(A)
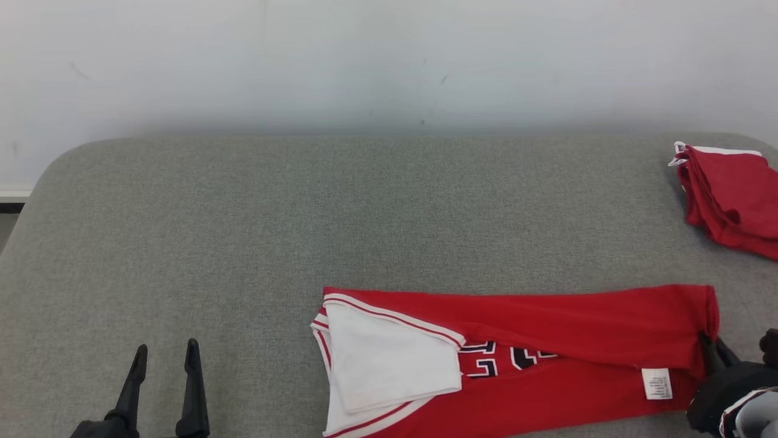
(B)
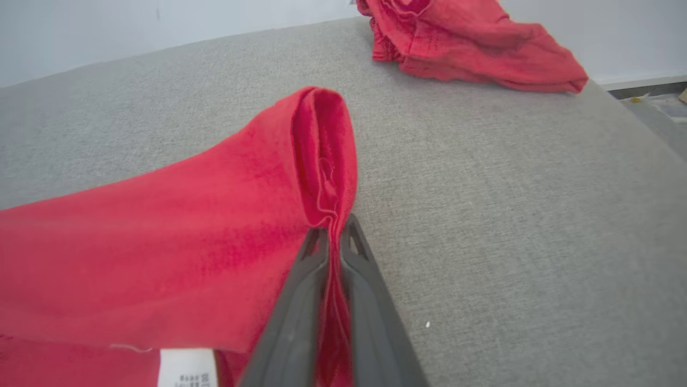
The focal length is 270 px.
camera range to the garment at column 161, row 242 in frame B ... 0.138 metres.
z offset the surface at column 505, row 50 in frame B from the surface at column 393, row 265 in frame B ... 0.059 metres.
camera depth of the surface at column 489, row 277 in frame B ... 0.126 metres.
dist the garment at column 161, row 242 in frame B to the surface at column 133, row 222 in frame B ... 0.024 metres.
